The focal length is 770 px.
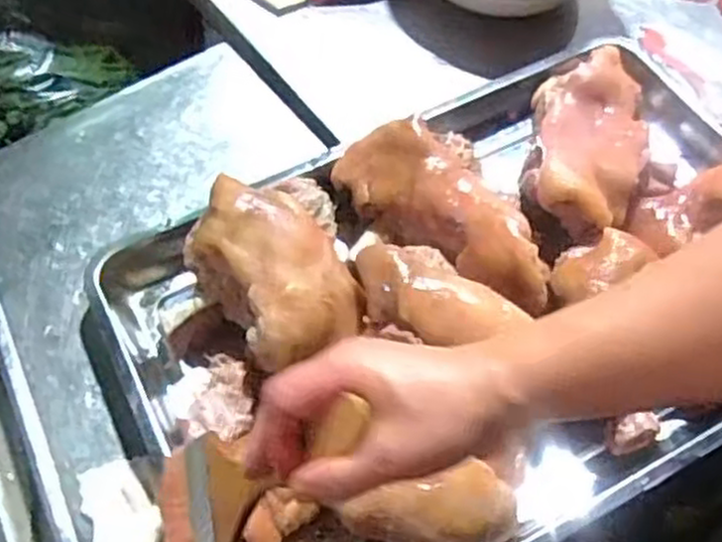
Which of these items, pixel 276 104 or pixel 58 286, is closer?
pixel 58 286

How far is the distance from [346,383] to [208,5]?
0.674 metres

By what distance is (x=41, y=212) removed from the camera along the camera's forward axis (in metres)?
0.743

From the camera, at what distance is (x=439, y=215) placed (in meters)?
0.668

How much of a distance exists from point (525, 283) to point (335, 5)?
458 mm

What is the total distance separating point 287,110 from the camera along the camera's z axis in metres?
0.818

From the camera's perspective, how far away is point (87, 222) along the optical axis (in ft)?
2.418

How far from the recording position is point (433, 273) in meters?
0.600

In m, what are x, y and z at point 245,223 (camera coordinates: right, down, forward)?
(-0.092, -0.037, 0.612)

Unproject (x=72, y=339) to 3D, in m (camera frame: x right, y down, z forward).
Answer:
(-0.251, 0.060, 0.672)

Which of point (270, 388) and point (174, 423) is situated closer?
point (270, 388)

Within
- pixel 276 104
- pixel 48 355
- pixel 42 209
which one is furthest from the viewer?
pixel 276 104

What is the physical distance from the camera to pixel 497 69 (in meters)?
0.868

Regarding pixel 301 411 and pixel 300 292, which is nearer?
pixel 301 411

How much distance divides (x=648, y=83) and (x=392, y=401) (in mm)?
551

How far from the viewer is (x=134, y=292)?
0.684 meters

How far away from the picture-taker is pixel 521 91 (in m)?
0.789

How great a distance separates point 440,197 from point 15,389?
38.1cm

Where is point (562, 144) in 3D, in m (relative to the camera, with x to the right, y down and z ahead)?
(0.175, -0.110, 0.669)

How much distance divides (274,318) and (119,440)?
6.79 inches

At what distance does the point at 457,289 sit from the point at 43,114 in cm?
65.7

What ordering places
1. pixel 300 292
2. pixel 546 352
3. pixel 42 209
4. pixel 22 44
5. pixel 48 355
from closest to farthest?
pixel 546 352 < pixel 300 292 < pixel 48 355 < pixel 42 209 < pixel 22 44

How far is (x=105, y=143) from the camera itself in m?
0.796
